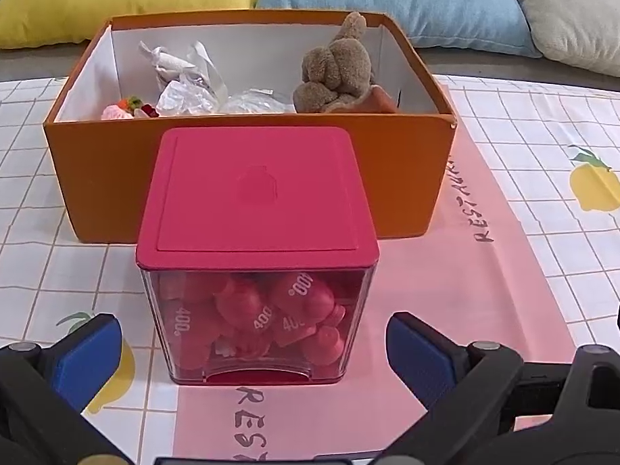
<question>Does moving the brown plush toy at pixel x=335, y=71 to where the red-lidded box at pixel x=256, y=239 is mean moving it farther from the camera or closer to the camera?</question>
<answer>closer</answer>
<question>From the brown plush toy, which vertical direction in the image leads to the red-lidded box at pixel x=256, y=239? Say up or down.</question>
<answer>down</answer>
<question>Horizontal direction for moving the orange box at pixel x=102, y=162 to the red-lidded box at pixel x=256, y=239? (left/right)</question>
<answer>right</answer>
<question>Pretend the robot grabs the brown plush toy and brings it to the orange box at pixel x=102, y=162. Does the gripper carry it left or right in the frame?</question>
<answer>left</answer>
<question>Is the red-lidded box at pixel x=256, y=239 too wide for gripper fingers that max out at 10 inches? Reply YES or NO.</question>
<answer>NO.</answer>
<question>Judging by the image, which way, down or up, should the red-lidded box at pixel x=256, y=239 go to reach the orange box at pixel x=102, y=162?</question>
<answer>up</answer>
